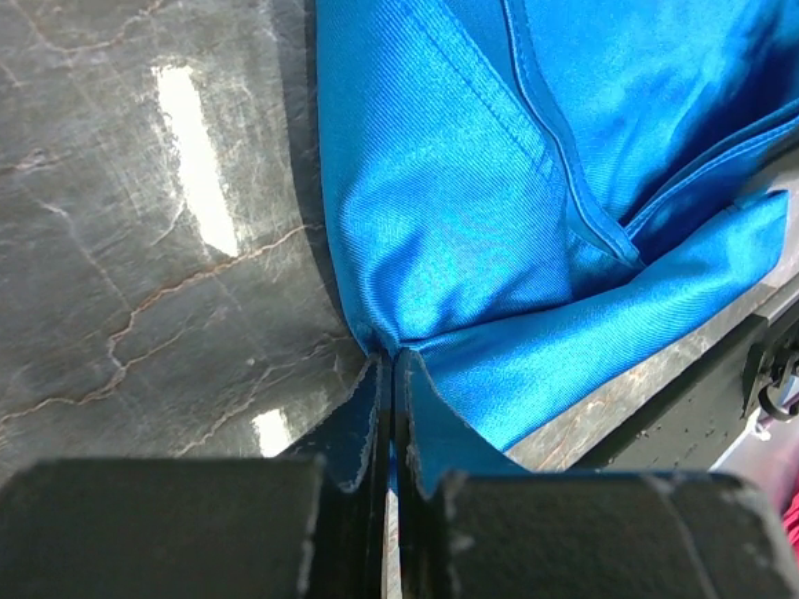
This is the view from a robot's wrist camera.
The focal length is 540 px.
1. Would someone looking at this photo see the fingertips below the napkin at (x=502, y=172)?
yes
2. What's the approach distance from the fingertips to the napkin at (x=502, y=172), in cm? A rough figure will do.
4 cm
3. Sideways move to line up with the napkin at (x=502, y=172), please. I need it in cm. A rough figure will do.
right: 3 cm
